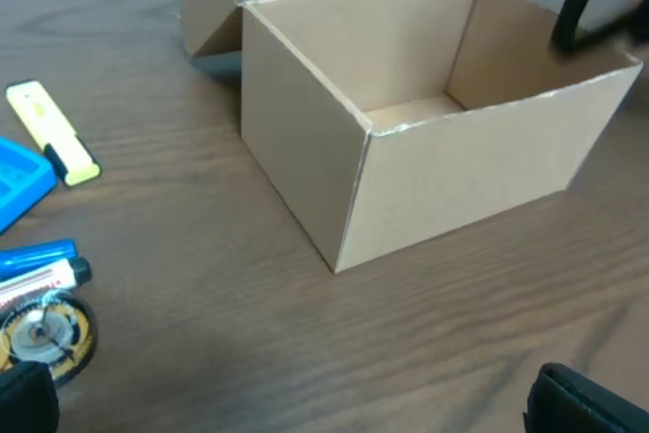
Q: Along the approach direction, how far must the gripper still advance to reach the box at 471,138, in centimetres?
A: approximately 17.2 centimetres
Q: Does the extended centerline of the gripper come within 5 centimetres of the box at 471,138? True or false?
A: false
